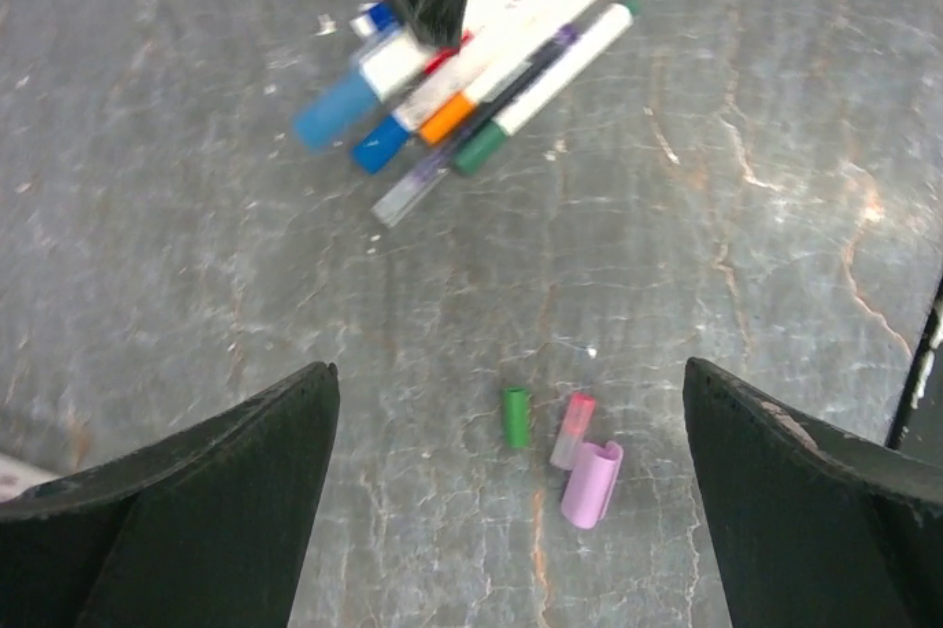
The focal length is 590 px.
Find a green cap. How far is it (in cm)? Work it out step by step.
Location: (516, 417)
Opposite edges: (515, 387), (515, 449)
Size in the image = 449 - 387 = 62 px
Actual size: about 3.3 cm
Distance = focal length * actual size / size in the image = 590 * 3.3 / 62 = 31.4 cm
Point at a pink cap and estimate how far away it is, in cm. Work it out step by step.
Location: (573, 429)
Opposite edges: (560, 468), (585, 394)
Size in the image = sqrt((585 - 560)^2 + (468 - 394)^2) = 78 px
Actual size: about 4.1 cm
Distance = focal length * actual size / size in the image = 590 * 4.1 / 78 = 31.0 cm
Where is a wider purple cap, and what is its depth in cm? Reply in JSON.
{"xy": [592, 483], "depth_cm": 30.0}
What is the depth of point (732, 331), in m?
0.312
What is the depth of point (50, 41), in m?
0.331
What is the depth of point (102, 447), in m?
0.337
